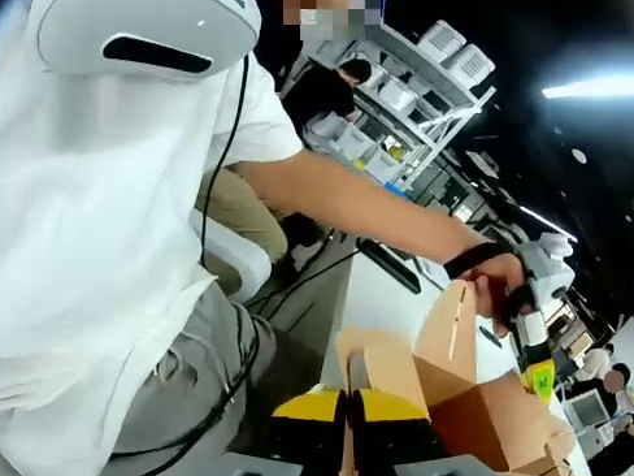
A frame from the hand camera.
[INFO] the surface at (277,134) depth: 31.0 centimetres.
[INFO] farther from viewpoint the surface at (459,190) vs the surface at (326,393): The surface at (459,190).
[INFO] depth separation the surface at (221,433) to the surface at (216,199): 45.8 centimetres.
